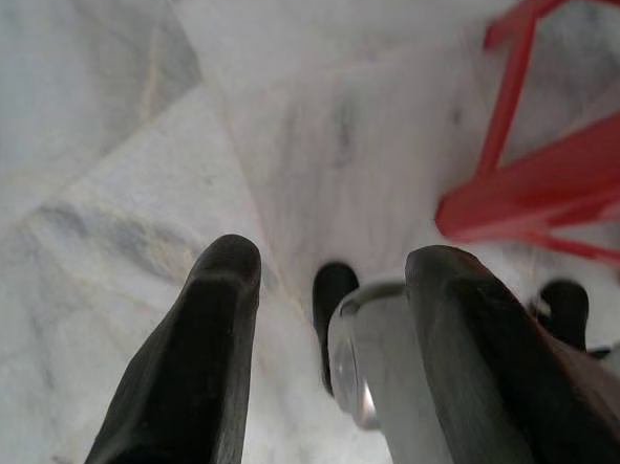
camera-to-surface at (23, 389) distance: 65.1 cm
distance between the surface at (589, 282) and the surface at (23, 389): 89.1 cm
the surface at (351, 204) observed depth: 64.6 cm
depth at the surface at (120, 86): 66.0 cm
